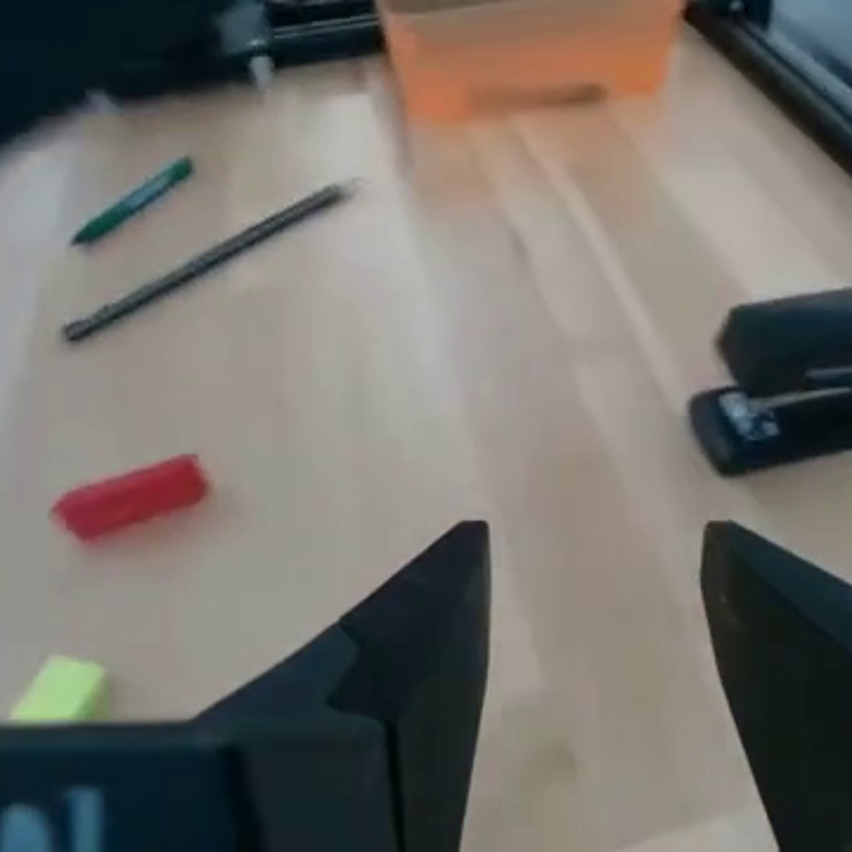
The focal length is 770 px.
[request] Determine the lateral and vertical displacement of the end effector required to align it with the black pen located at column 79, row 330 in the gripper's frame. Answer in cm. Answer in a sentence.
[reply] Move the gripper 22.4 centimetres left and 2.9 centimetres down.
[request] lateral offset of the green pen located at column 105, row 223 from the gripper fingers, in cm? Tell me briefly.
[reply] About 24.4 centimetres left, I think.
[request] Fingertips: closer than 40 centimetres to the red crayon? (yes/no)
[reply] yes
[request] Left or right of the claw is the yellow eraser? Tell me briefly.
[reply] My answer: left.
